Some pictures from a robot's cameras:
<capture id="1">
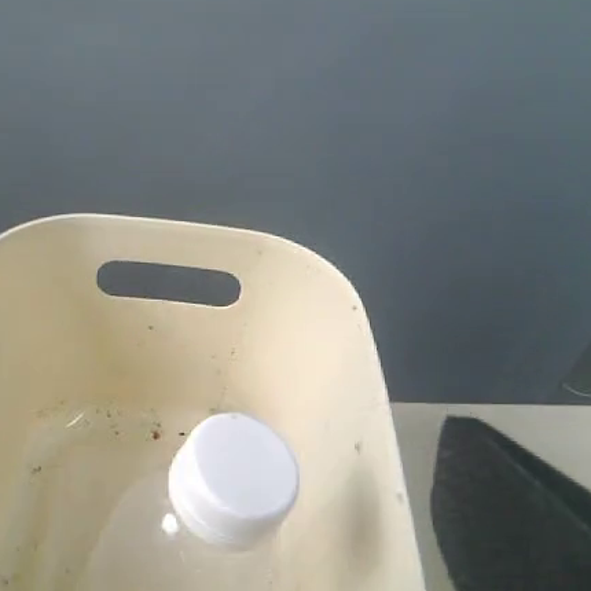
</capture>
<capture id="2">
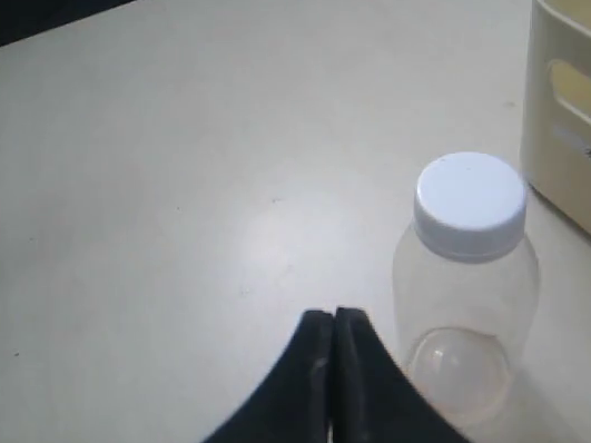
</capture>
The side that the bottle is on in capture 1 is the left.
